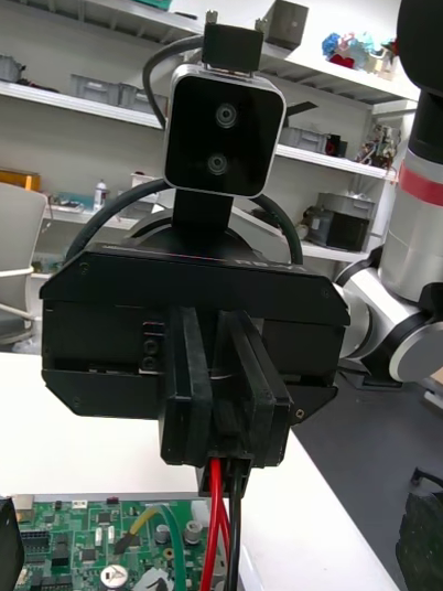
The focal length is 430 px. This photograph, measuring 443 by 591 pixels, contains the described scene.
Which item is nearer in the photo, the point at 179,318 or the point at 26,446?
the point at 179,318

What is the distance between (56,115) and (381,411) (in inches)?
103.57

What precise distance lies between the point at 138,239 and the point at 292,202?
3.143 m

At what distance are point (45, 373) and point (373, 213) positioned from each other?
3.135 metres

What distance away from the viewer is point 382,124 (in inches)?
122.15

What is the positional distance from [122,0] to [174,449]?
2585 millimetres

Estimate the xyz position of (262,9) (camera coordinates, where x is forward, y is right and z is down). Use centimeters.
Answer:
(267.2, 25.0, -173.2)

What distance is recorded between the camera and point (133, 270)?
6.22 inches

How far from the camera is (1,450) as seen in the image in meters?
0.616

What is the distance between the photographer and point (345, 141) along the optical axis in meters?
2.856

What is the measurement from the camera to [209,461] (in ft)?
0.354

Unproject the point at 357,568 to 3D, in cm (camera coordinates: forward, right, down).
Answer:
(52.7, 17.2, 34.6)

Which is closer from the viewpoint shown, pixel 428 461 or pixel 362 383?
pixel 428 461

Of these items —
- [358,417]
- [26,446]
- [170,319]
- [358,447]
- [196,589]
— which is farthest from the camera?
[358,417]

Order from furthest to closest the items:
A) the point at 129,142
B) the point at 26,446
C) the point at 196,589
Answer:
the point at 129,142, the point at 26,446, the point at 196,589

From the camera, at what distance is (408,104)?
2898 millimetres

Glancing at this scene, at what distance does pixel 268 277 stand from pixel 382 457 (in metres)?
2.167

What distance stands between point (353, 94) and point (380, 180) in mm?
609

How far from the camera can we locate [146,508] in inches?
14.35

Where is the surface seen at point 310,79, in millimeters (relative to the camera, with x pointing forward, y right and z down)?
(2869, 579, -1406)

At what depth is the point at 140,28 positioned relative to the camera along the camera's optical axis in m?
2.410

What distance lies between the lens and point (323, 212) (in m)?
3.077

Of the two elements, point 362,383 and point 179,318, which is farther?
point 362,383
